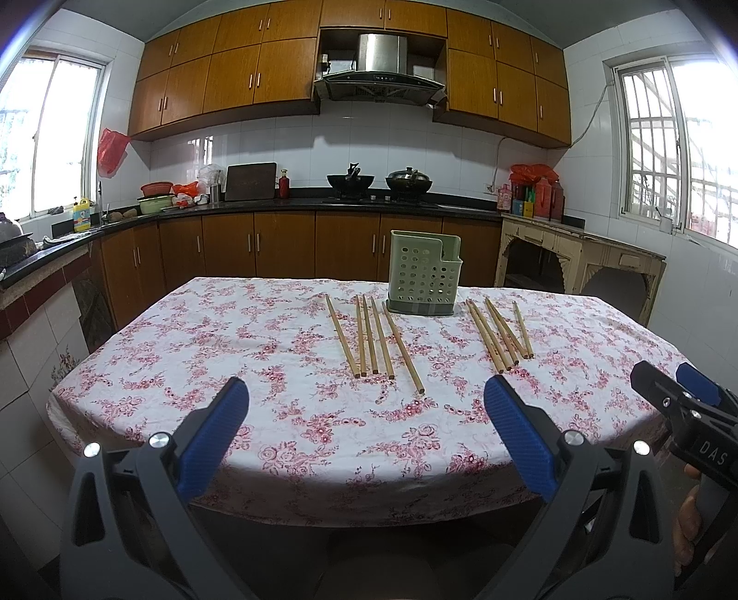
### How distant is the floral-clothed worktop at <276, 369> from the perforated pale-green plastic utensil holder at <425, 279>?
0.3 metres

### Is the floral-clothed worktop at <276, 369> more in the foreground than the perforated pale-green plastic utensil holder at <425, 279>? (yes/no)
Yes

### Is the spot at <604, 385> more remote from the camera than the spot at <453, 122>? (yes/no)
No

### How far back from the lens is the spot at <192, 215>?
1.5 metres

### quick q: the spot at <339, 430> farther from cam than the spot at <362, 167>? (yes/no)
No

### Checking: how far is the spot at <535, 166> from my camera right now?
1.9 metres

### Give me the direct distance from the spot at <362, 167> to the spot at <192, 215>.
1.3 metres

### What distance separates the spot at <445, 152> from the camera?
2.0 metres

